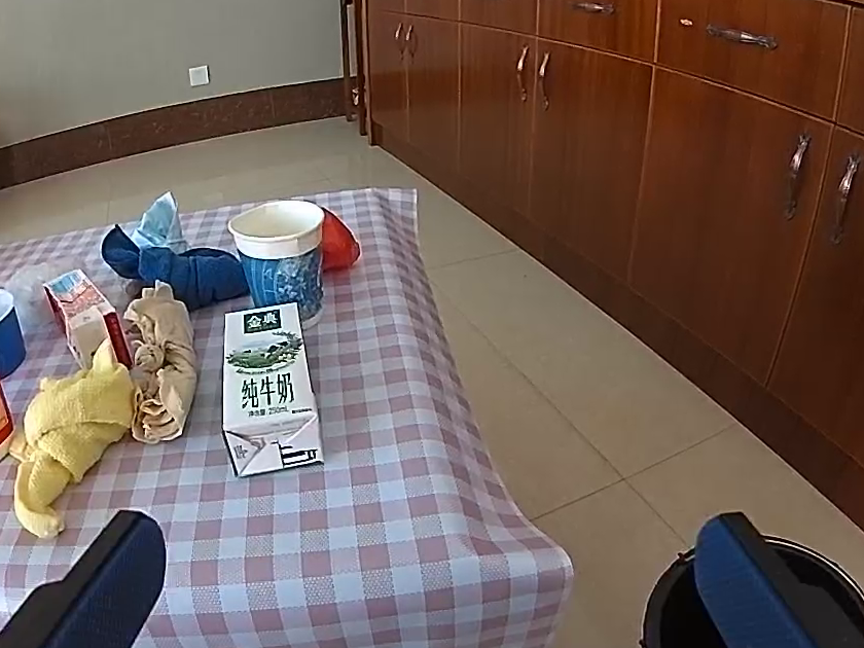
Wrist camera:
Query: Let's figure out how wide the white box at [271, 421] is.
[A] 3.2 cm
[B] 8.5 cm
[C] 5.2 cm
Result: [C]
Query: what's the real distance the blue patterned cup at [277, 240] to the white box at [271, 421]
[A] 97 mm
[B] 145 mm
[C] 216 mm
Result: [B]
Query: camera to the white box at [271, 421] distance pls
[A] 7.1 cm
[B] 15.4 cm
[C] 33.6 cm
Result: [C]
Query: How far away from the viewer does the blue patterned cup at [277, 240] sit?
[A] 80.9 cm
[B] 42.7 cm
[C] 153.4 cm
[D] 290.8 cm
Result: [B]
